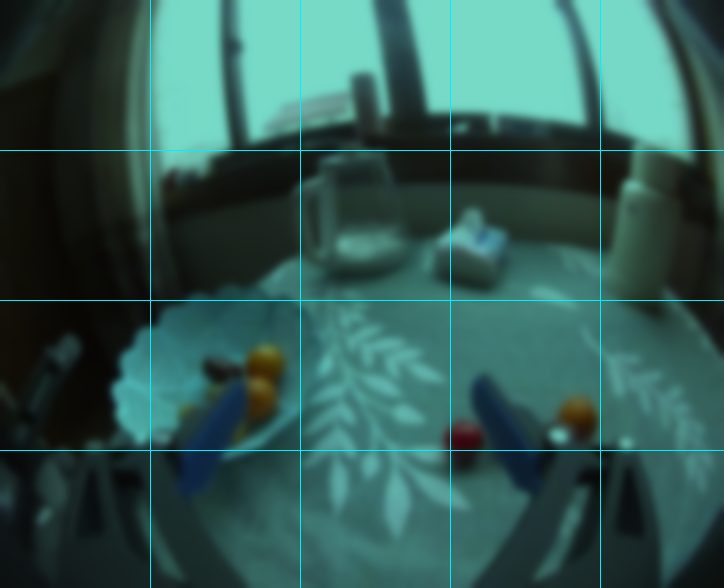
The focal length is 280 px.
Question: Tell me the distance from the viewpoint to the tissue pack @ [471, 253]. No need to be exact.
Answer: about 36 cm

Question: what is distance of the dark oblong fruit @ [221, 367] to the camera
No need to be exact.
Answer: about 23 cm

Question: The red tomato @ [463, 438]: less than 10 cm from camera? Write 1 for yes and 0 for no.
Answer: 0

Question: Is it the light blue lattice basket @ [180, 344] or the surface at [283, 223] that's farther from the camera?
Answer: the surface at [283, 223]

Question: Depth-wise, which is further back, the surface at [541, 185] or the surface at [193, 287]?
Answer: the surface at [193, 287]

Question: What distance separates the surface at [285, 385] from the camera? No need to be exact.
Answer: about 25 cm

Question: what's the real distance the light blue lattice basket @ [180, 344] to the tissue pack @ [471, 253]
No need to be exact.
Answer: about 39 cm

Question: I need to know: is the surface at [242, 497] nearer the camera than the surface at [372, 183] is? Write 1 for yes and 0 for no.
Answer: 1

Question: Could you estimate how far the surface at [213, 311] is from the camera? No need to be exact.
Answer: about 30 cm

